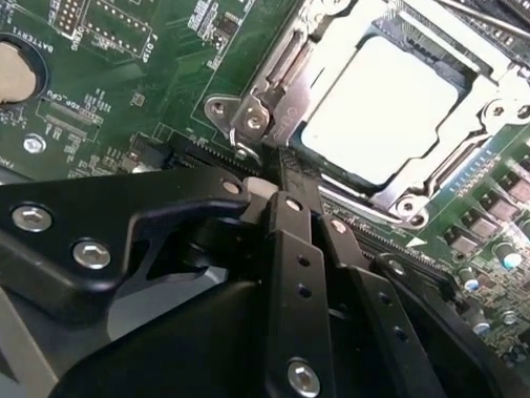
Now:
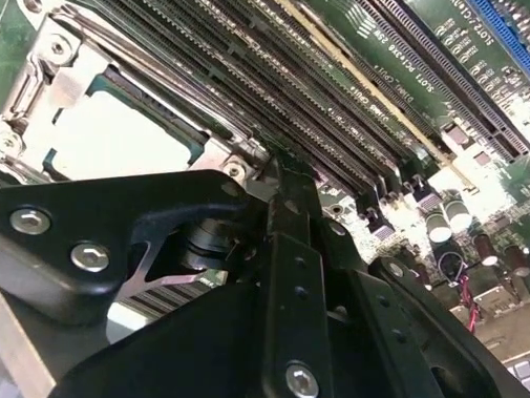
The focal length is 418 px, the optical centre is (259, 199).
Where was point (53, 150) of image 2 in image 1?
[302, 122]
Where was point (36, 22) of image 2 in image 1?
out of view
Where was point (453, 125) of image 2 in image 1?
out of view
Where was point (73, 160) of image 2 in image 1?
[326, 128]
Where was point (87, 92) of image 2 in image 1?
[358, 44]
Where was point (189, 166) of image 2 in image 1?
[453, 111]
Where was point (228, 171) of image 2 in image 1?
[493, 110]
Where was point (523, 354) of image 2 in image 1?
out of view
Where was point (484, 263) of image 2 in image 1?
out of view
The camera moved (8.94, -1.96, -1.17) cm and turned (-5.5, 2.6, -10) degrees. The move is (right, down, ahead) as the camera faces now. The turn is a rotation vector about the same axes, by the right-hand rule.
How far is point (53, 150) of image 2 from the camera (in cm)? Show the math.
Match in image 1: (302, 122)
Lens distortion: small
Corrected for the turn = (302, 122) rotated by (5.5, -2.6, 10) degrees = (300, 87)
Shift in x = 300 - 53 = 247 px
Pixels from centre = 300 - 259 = 41 px
Depth = (focal length * move right - pixels from centre * move ahead) / shift = (418 * 8.94 - 41 * (-1.17)) / 247 = (3736.92 - (-47.97)) / 247 = 3784.89 / 247 = 15.3 cm
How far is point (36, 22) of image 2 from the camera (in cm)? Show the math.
Match in image 1: out of view, so can't triangulate
Estimated depth ~ 12.6 cm
